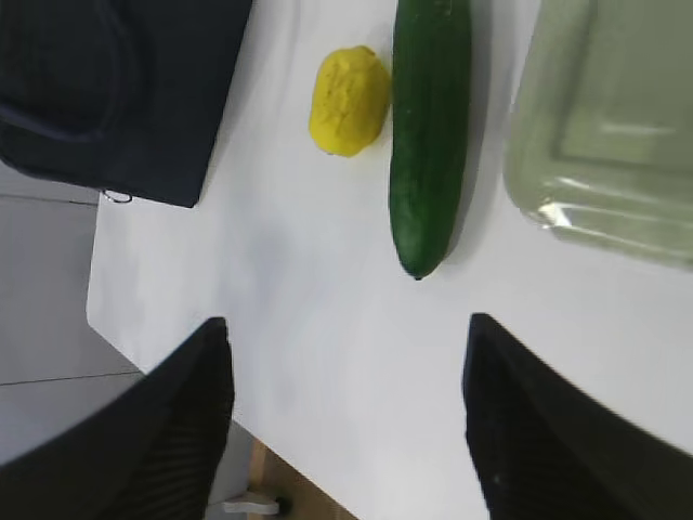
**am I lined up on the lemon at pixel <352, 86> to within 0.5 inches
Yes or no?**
No

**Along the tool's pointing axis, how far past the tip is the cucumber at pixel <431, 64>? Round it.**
The cucumber at pixel <431, 64> lies ahead of the gripper tips, along the gripper axis, by 8 inches.

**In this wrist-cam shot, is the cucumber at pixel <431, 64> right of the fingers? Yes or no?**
Yes

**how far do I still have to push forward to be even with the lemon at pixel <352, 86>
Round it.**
The approach-axis offset between the TCP and the lemon at pixel <352, 86> is 9 inches.

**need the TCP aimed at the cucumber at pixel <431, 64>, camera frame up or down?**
To aim directly at the cucumber at pixel <431, 64>, the end effector must shift, in its own camera frame, up.

